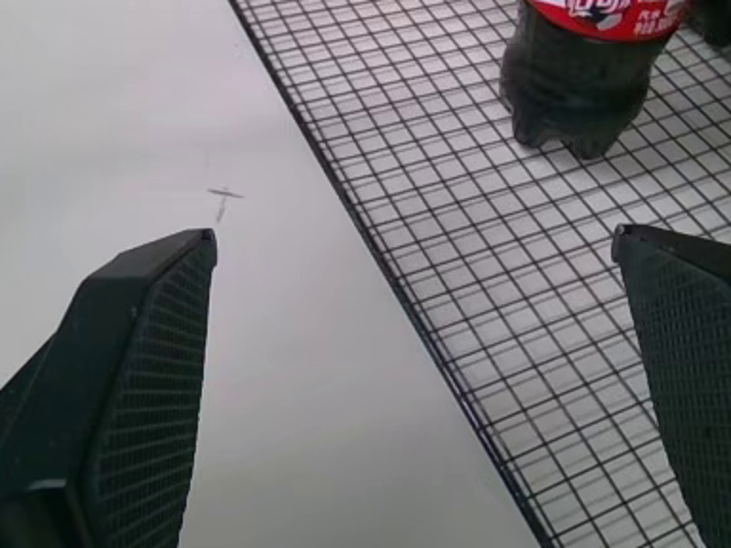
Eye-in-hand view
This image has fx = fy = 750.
(1) For this photo, is the surface at column 619, row 128 or the surface at column 581, row 533 closer to the camera?
Solution: surface at column 581, row 533
(2) For this photo, is the surface at column 415, row 151 or the surface at column 604, row 427 closer to the camera?
Solution: surface at column 604, row 427
(3) For this photo, is the surface at column 155, row 505 or the surface at column 356, row 404 closer to the camera?
Solution: surface at column 155, row 505
(4) Report the point-to-point distance between the surface at column 581, row 533 and the surface at column 604, row 427. Measure in m. Number only.
Solution: 0.036
(5) Can you tell if the surface at column 686, row 429 is more than 0.2 m away from the camera?
Solution: nope
(6) What's the as-the-crow-flies distance from the surface at column 415, row 151 to the surface at column 619, row 128? Measure in m. Number only.
Solution: 0.084
(7) Could you tell me how far apart the surface at column 686, row 429 and the surface at column 356, row 404 really are? Measure in m. Number only.
Solution: 0.162
